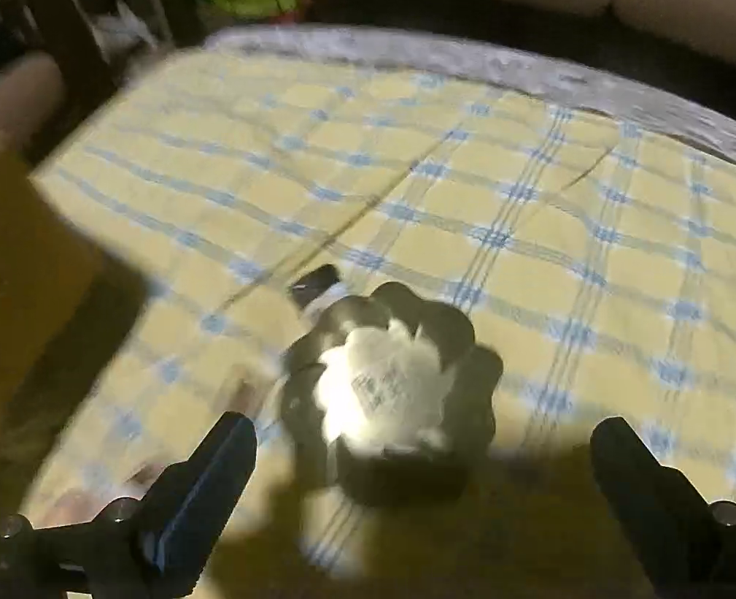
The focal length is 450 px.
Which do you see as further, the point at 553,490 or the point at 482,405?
the point at 482,405

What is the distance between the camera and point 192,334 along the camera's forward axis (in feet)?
0.613

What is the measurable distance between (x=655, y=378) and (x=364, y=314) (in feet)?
0.383

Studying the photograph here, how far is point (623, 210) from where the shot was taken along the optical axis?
18.8 cm

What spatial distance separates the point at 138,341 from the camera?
19.1 centimetres

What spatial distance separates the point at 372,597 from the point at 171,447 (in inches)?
3.69

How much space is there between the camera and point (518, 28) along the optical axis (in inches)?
25.85

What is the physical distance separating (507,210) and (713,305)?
106mm

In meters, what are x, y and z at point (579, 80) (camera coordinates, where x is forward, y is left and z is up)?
(0.256, -0.141, 0.151)

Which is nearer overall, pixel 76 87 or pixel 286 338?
pixel 286 338

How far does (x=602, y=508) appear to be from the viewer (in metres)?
0.123

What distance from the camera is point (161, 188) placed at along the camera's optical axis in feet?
0.821

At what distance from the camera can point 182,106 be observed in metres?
0.309

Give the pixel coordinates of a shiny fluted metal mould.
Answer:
[389,390]

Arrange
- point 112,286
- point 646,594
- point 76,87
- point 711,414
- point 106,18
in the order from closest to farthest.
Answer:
1. point 646,594
2. point 711,414
3. point 112,286
4. point 76,87
5. point 106,18

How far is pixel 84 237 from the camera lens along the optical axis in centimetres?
24.4

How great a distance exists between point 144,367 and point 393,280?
11.7 centimetres

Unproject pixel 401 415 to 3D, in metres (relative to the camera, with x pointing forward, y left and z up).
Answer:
(0.154, -0.011, -0.041)
